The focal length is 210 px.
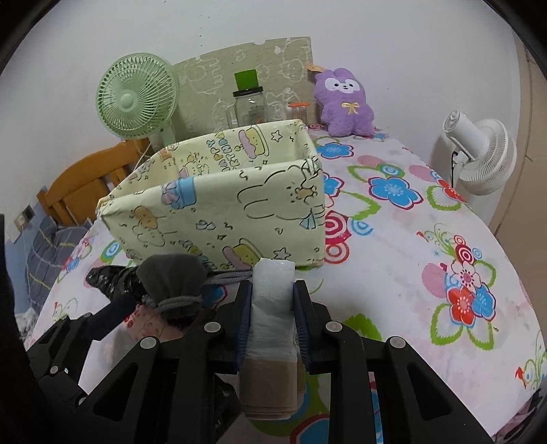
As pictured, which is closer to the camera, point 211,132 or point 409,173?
point 409,173

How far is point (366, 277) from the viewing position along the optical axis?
16.7cm

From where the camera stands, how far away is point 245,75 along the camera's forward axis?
371 mm

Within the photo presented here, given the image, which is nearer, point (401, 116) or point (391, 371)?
point (391, 371)

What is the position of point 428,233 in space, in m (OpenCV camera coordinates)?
(0.174, -0.001, 0.187)

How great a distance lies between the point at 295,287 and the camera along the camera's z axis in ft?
0.367

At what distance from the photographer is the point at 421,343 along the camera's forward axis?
112 millimetres

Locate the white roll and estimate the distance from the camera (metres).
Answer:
[274, 301], 0.112 metres

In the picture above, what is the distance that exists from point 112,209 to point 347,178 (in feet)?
0.969

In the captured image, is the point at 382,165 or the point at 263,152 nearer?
the point at 263,152

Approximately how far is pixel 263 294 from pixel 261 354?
33 millimetres

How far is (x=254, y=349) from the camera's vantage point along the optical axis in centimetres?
9.8

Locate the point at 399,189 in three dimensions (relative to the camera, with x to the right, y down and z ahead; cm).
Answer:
(18.1, -6.3, 25.4)

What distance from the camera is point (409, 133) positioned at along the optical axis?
542mm

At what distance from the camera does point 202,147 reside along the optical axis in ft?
0.826

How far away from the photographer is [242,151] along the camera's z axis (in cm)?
25.4

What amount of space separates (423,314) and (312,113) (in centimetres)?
58.5

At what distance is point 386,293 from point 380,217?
10.1 cm
